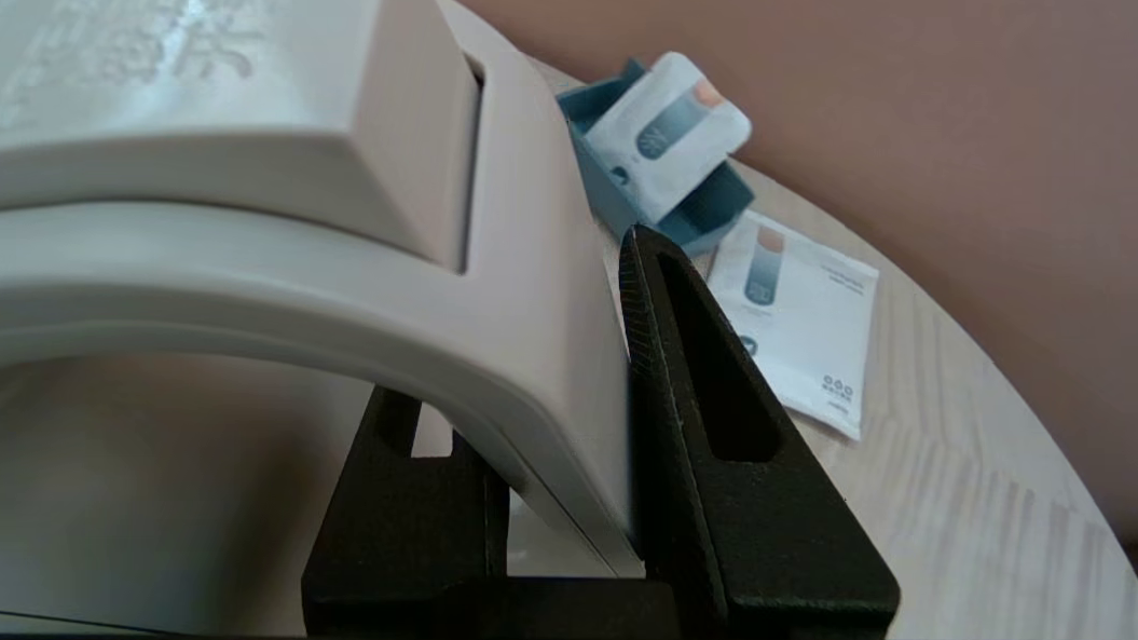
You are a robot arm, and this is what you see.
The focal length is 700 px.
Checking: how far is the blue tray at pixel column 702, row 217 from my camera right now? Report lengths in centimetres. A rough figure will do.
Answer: 40 centimetres
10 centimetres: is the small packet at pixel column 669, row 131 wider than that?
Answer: No
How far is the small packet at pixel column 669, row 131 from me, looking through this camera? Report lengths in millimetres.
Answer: 379 millimetres
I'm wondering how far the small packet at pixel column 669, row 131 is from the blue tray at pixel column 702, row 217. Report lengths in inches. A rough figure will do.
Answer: 2 inches
